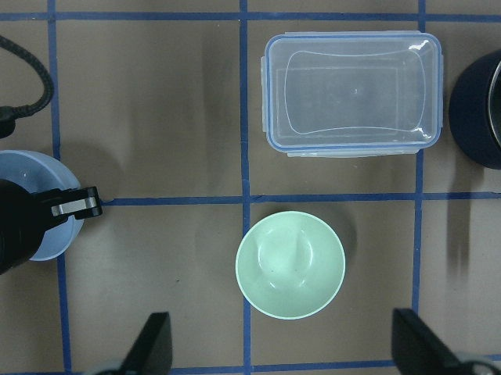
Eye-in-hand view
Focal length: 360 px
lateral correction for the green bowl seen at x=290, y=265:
Right.
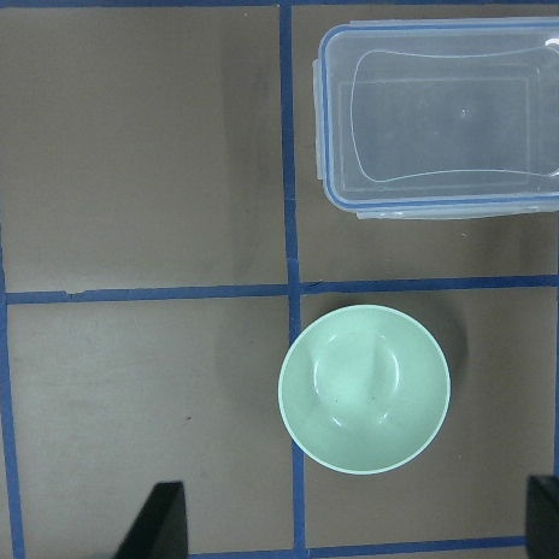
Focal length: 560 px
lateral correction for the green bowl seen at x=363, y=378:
Right.
